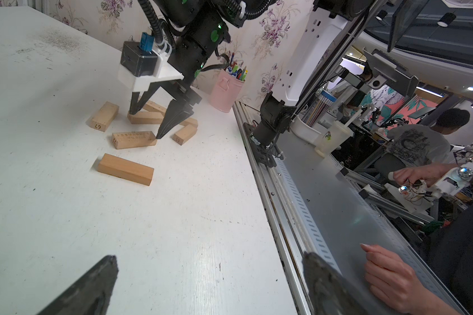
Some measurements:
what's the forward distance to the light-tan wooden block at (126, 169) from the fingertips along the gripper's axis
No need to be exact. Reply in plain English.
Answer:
The remaining forward travel before the fingers are even with the light-tan wooden block at (126, 169) is 17 centimetres.
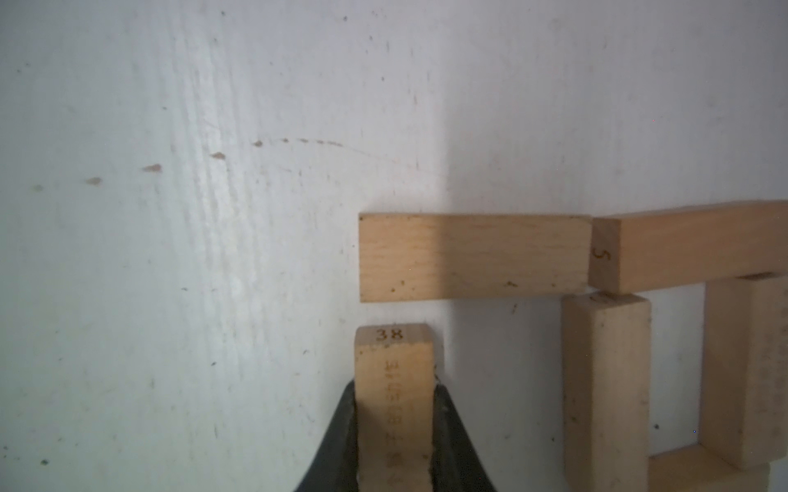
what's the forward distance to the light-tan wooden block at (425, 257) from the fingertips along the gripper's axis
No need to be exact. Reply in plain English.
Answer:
The remaining forward travel before the fingers are even with the light-tan wooden block at (425, 257) is 1 centimetre.
